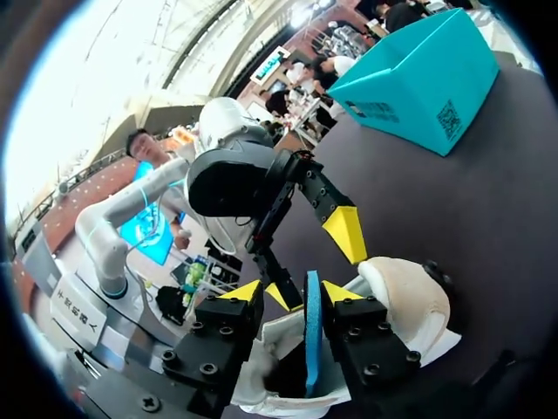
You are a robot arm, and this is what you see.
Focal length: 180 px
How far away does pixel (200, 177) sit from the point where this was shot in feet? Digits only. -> 0.5
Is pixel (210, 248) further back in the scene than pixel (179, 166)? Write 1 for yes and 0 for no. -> 1
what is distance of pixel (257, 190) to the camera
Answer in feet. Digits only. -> 0.6
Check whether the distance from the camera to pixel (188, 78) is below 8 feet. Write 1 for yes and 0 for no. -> 0
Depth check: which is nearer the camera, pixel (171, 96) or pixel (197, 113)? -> pixel (171, 96)
